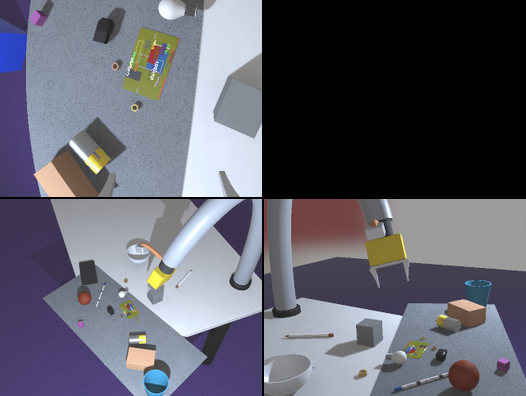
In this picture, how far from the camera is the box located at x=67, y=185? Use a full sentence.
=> The box located at x=67, y=185 sits 30.1 cm from the camera.
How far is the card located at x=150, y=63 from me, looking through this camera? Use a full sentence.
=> The depth of the card located at x=150, y=63 is 27.4 cm.
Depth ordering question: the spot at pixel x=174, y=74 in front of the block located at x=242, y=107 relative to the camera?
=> no
